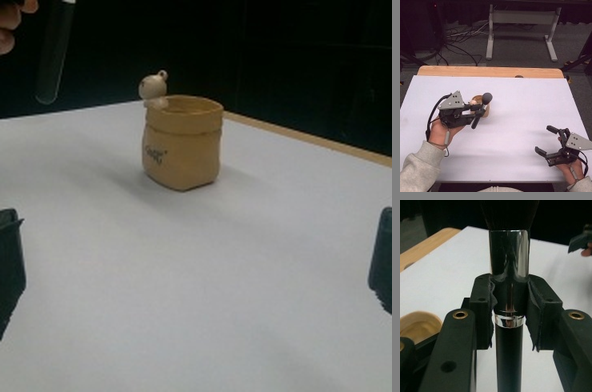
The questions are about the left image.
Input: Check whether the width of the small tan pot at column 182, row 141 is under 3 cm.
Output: no
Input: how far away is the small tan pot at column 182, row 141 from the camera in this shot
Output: 12.7 in or so.
